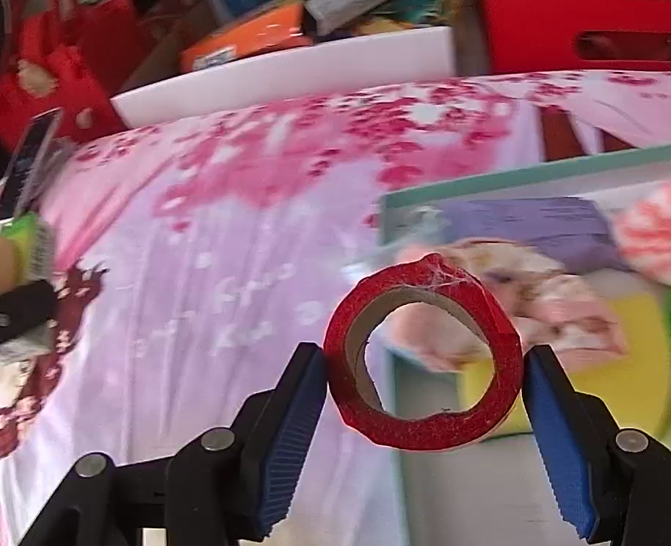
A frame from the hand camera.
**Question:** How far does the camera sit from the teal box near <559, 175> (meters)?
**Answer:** 0.254 meters

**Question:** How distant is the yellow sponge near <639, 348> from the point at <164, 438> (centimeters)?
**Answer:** 26.6 centimeters

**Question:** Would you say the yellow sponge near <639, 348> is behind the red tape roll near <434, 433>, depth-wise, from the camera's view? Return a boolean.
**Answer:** true

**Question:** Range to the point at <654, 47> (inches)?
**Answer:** 13.9 inches

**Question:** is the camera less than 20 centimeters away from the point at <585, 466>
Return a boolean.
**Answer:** true

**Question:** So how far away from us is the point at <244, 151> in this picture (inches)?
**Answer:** 15.3 inches

